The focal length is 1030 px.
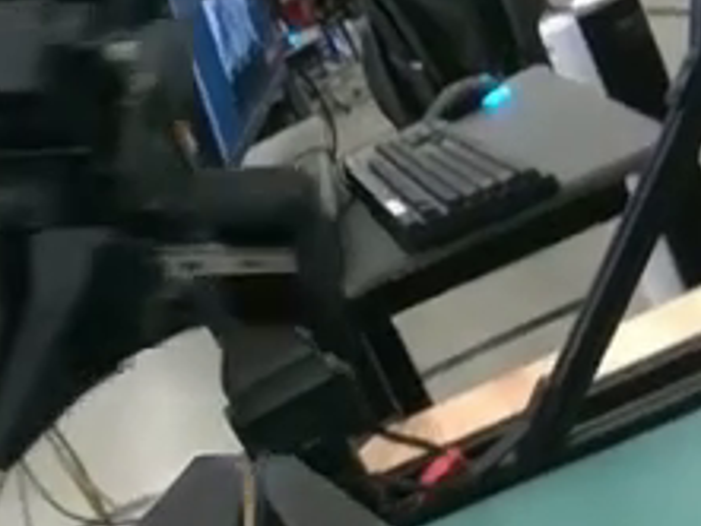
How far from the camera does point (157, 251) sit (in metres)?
0.335

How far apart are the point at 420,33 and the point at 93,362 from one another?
3329mm

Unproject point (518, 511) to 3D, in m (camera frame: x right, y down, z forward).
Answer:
(0.106, 0.163, 0.694)

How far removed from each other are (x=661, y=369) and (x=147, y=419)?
9.213ft

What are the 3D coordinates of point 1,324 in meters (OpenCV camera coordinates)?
(-0.111, 0.019, 0.313)

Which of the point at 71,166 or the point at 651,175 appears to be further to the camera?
the point at 651,175

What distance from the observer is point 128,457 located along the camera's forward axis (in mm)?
3167

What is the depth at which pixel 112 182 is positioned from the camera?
1.101ft

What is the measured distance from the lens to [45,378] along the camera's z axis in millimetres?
307

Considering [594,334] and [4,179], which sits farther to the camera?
[594,334]

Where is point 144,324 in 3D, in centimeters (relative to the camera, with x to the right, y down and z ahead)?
(-7.0, 2.1, 34.1)

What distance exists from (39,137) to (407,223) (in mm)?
776

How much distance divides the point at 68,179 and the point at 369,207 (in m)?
0.928

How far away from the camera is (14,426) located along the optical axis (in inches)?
11.69

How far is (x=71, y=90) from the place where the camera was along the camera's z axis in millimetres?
308

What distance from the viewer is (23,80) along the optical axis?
11.71 inches

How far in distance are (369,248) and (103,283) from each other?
0.841 metres

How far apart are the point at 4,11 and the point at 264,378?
37.0 cm

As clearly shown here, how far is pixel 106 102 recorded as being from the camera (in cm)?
32.2

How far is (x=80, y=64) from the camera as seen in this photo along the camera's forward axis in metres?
0.304
